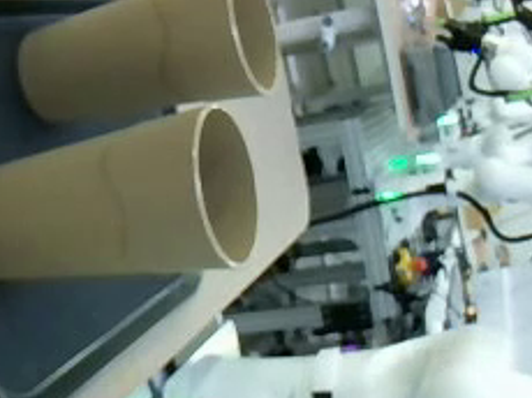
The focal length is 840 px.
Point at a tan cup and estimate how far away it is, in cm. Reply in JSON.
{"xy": [193, 40], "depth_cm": 48.2}
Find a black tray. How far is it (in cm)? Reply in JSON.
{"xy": [42, 336], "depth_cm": 53.6}
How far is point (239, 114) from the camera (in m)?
0.932
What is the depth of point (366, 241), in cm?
228.4
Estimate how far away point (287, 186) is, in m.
1.049
